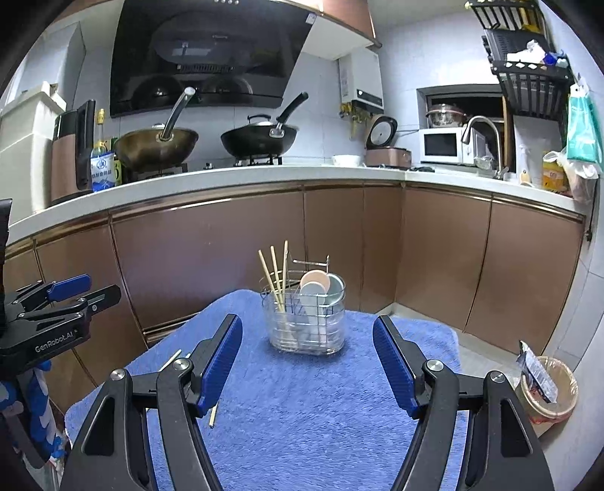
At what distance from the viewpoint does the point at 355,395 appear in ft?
0.990

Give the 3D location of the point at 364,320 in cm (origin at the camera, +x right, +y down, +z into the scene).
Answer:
(12.5, 13.7, 48.5)

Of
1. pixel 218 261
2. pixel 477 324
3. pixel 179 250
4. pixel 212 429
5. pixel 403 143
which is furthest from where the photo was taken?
pixel 403 143

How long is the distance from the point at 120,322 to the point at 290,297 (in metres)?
0.479

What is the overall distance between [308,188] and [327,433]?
2.112ft

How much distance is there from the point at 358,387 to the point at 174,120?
73.4 centimetres

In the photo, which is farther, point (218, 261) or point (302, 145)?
point (302, 145)

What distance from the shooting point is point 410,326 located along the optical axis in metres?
0.445

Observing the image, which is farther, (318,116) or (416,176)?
(318,116)

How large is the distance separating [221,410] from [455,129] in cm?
167.5

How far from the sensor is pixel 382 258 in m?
1.053

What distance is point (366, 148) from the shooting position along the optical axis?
146.2cm

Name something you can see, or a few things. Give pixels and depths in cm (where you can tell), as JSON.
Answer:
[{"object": "bag", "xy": [547, 389]}, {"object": "holder", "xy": [304, 321], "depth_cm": 36.9}]

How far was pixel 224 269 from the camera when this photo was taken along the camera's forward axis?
1.998ft

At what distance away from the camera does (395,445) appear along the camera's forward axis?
0.208 m

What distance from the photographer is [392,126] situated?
138.8 cm

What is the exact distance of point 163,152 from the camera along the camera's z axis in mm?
570

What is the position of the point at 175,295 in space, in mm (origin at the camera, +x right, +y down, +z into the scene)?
(-348, 101, 537)
